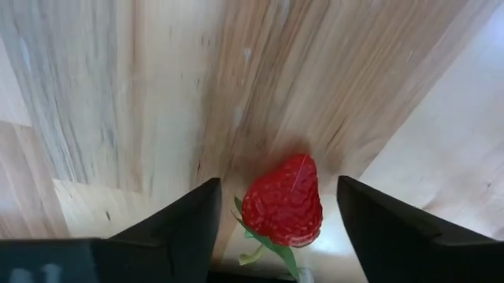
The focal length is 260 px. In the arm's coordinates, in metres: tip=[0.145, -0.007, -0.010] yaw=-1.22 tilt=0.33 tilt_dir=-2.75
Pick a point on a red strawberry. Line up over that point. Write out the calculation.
Red strawberry: at (281, 202)
Where the gripper would land: (277, 188)
Error right in the picture: about -0.001 m
Error up in the picture: about 0.010 m, after correcting for the viewing angle (in raw pixels, the point is below the landing spot)
Picture right, in the arm's axes = (cos(yaw), sin(yaw)) = (cos(-1.22), sin(-1.22)) = (0.344, -0.939)
Picture up, in the arm's axes = (-sin(yaw), cos(yaw)) = (0.939, 0.344)
Move = error right * picture right + error up * picture up = -0.001 * (0.344, -0.939) + 0.010 * (0.939, 0.344) = (0.009, 0.004) m
Target = tip + move = (0.145, -0.007) + (0.009, 0.004) = (0.154, -0.003) m
Length of the move = sqrt(0.009^2 + 0.004^2) = 0.010 m
Lined up before moving (within 0.02 m)? 0.010 < 0.02, so yes
